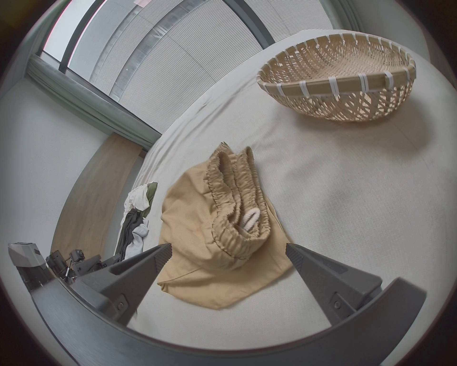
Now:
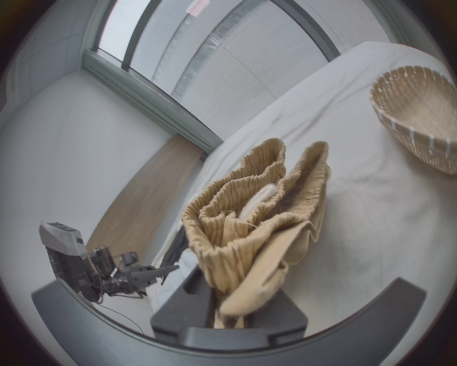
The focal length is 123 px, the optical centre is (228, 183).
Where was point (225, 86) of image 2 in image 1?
[159, 78]
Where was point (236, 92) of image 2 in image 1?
[170, 84]
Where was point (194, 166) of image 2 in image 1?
[134, 163]
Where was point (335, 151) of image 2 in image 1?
[233, 127]
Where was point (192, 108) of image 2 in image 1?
[127, 103]
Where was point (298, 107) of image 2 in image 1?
[220, 94]
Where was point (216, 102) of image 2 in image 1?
[151, 95]
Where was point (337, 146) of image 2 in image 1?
[236, 123]
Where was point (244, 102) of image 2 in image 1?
[179, 94]
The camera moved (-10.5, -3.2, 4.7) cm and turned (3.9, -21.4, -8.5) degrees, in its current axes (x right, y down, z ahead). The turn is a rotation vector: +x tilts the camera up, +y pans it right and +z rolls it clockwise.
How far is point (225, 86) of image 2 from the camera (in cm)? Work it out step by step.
Match in image 1: (159, 78)
Lens distortion: too large to triangulate
Depth ≈ 96.3 cm
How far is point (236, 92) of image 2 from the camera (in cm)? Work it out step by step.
Match in image 1: (170, 84)
Lens distortion: too large to triangulate
Depth ≈ 98.6 cm
